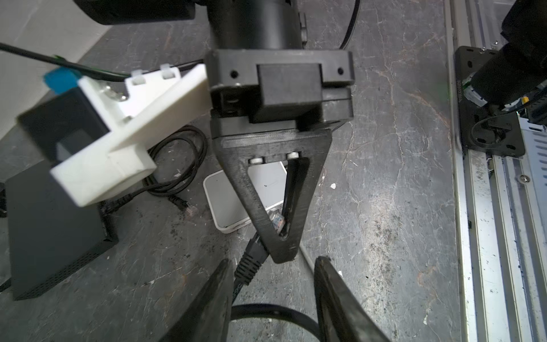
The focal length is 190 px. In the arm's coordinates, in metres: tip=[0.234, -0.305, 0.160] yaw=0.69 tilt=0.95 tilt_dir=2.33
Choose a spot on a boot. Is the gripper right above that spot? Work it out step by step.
Boot: at (251, 262)
Where the gripper would land: (283, 270)
Offset right in the picture ≈ -0.015 m
Offset up in the picture ≈ 0.004 m
Picture right, in the arm's axes = (cos(yaw), sin(yaw)) = (cos(0.69), sin(0.69)) = (0.771, 0.637)
Picture up, in the arm's axes = (-sin(yaw), cos(yaw)) = (-0.637, 0.771)
Move = offset right · picture right + offset up · picture up = -0.015 · (0.771, 0.637) + 0.004 · (-0.637, 0.771) = (-0.014, -0.006) m
Target = tip + move = (0.234, -0.305) + (-0.014, -0.006) = (0.220, -0.311) m
Distance to move = √((-0.014)² + (-0.006)²) = 0.015 m
Lined up (within 0.02 m)? 0.015 < 0.02, so yes
